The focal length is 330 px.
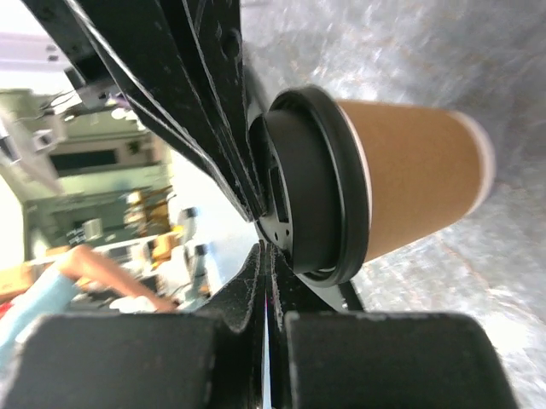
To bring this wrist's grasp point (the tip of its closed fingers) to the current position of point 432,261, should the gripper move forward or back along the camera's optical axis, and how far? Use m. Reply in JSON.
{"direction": "forward", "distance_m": 0.056}

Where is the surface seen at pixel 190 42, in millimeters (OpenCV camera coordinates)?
(-26, -53, 108)

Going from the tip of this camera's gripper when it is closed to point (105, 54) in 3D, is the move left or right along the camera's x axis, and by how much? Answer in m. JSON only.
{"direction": "left", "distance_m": 0.056}

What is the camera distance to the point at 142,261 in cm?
368.1

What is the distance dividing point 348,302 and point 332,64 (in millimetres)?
205

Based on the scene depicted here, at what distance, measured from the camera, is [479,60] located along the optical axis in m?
0.16

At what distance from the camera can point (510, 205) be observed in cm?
15.7

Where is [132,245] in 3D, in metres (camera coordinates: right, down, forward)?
(-1.588, 0.464, 3.806)

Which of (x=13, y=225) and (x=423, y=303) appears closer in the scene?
(x=423, y=303)

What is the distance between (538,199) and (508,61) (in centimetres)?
6.3

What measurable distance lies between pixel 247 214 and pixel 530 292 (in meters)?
0.14

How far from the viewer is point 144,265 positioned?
143.78 inches

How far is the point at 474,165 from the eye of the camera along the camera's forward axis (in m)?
0.15

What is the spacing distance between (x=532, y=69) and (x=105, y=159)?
5323mm

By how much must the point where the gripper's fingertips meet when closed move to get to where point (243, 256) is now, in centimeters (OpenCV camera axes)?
(-4.5, 6.6, 41.3)

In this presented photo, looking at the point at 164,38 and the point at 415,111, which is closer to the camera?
the point at 164,38

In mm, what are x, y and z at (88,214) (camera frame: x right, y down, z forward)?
(-2544, 124, 4604)

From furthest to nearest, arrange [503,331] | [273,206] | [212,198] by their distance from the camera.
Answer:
[212,198] → [503,331] → [273,206]

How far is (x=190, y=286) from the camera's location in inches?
39.61

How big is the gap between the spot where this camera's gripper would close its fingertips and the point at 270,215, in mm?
17

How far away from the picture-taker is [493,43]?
0.15 metres

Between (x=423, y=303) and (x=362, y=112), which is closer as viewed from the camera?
(x=362, y=112)

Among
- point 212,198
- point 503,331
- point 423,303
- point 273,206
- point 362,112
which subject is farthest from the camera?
point 212,198

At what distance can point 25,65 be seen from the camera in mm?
349

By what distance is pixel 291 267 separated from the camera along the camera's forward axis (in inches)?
5.16

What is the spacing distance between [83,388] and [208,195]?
0.70 metres

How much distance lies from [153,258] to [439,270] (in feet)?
12.08
